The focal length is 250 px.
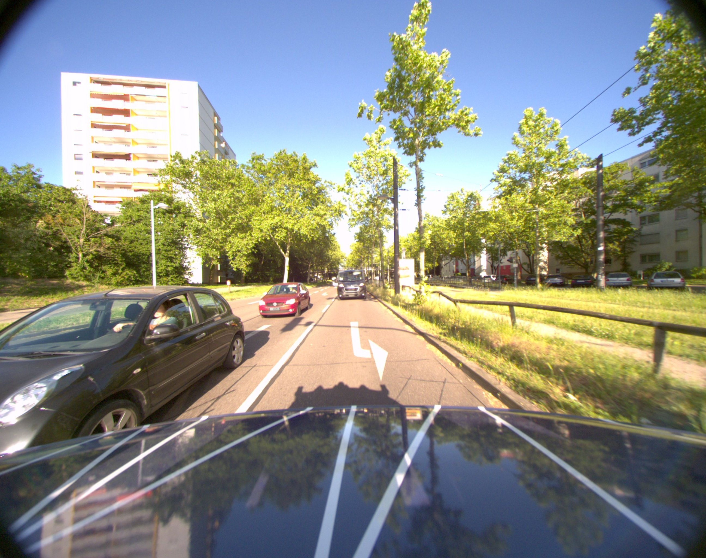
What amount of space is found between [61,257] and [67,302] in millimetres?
5564

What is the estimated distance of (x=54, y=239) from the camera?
18400mm

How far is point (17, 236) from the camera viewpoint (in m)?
16.9

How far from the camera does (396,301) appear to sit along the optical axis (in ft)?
42.5

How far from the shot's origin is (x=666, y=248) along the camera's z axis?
34.0 meters

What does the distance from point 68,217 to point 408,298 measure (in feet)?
85.5

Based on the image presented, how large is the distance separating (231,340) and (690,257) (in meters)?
53.0

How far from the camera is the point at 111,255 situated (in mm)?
20110

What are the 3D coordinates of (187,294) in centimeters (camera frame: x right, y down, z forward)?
(-1564, 120, 2321)

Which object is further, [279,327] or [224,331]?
[279,327]

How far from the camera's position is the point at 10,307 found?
43.8 feet

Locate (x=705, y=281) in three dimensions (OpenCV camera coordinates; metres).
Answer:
(32.51, -0.03, 22.95)

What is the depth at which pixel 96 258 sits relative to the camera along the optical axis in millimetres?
20333

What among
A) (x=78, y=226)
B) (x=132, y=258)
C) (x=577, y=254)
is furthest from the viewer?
(x=577, y=254)

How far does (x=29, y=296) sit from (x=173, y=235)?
13009mm

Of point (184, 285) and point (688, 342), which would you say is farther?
point (184, 285)

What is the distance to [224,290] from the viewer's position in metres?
28.4

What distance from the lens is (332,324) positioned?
9130 millimetres

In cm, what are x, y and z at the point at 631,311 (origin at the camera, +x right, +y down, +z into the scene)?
(1026, 110, 919)

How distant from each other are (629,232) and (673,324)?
38884 millimetres

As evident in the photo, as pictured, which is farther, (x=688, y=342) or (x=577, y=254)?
(x=577, y=254)

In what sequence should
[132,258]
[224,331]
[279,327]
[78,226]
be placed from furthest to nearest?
[132,258]
[78,226]
[279,327]
[224,331]

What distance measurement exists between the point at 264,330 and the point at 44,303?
16.6 metres
